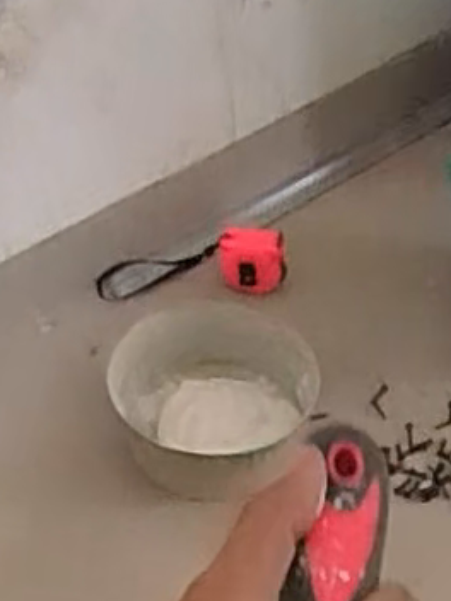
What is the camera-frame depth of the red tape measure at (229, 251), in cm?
116.3
